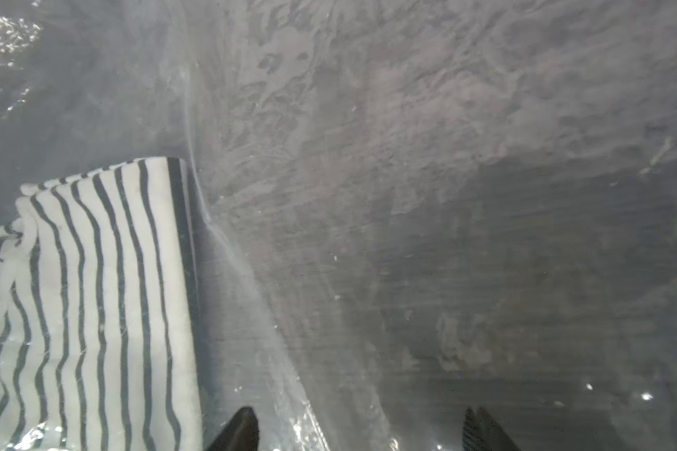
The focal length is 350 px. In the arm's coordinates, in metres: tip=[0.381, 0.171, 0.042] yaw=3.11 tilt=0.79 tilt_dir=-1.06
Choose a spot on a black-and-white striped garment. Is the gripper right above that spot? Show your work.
Black-and-white striped garment: at (41, 313)
Going straight down, the gripper lands at: (407, 400)
Gap right in the picture ~ -0.204 m
Gap up in the picture ~ 0.021 m
Picture right, in the arm's axes = (cos(yaw), sin(yaw)) = (cos(3.11), sin(3.11)) = (-1.000, 0.032)
Picture up, in the arm's axes = (-sin(yaw), cos(yaw)) = (-0.032, -1.000)
Move = gap right * picture right + gap up * picture up = -0.204 * (-1.000, 0.032) + 0.021 * (-0.032, -1.000) = (0.203, -0.028) m
Goal = tip + move = (0.381, 0.171) + (0.203, -0.028) = (0.584, 0.143) m
Length of the move = sqrt(0.203**2 + (-0.028)**2) = 0.205 m
Lined up (within 0.02 m)? 0.205 >= 0.02, so no
